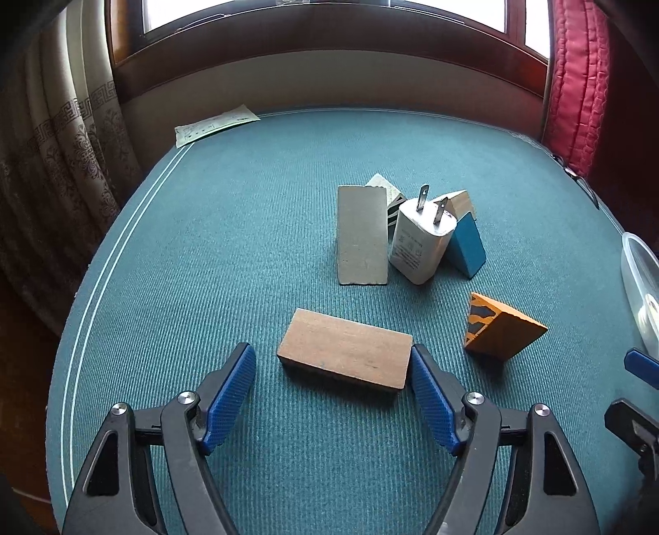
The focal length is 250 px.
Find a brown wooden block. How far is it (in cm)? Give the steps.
Position in the image: (358, 352)
Edge pixels: (285, 334), (407, 363)
Span in the image = sqrt((407 - 285)^2 + (363 - 334)^2) = 125 px
Physical span ≈ 5.8 cm
Depth = focal length * physical span / span in the image = 250 * 5.8 / 125 = 11.6 cm
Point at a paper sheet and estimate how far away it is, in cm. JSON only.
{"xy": [188, 132], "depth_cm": 34.0}
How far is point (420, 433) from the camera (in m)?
0.099
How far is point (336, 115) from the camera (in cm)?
35.8
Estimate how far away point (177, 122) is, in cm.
41.0
